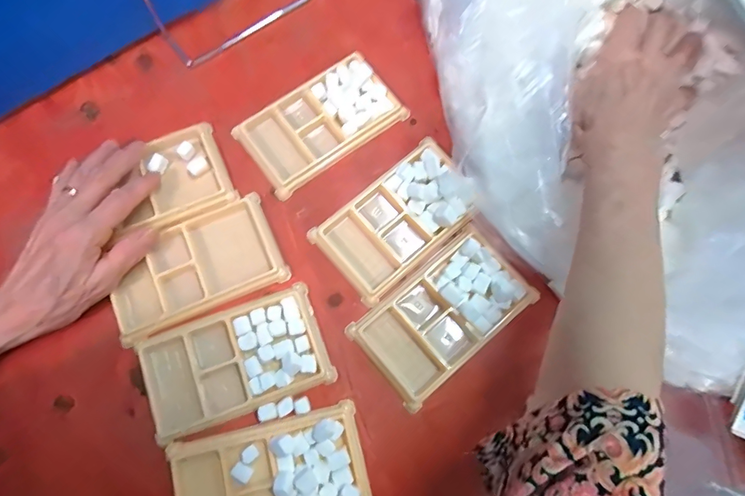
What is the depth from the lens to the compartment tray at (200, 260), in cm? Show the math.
Edge pixels: (111, 303), (272, 235)
True size across the view: about 13.9 cm
Size in the image = sqrt((272 - 111)^2 + (303 - 235)^2) = 175 px
Focal length: about 410 px
Depth = focal length * true size / size in the image = 410 * 13.9 / 175 = 32.6 cm
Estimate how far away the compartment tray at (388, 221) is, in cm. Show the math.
Edge pixels: (337, 268), (454, 167)
True size across the view: about 12.8 cm
Size in the image = sqrt((454 - 337)^2 + (268 - 167)^2) = 155 px
Depth = focal length * true size / size in the image = 410 * 12.8 / 155 = 33.9 cm
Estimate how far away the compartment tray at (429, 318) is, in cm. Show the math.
Edge pixels: (380, 371), (502, 257)
True size across the view: about 13.1 cm
Size in the image = sqrt((502 - 380)^2 + (371 - 257)^2) = 167 px
Depth = focal length * true size / size in the image = 410 * 13.1 / 167 = 32.2 cm
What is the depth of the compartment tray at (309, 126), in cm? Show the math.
Edge pixels: (257, 165), (382, 81)
True size across the view: about 13.2 cm
Size in the image = sqrt((382 - 257)^2 + (165 - 81)^2) = 151 px
Depth = focal length * true size / size in the image = 410 * 13.2 / 151 = 35.8 cm
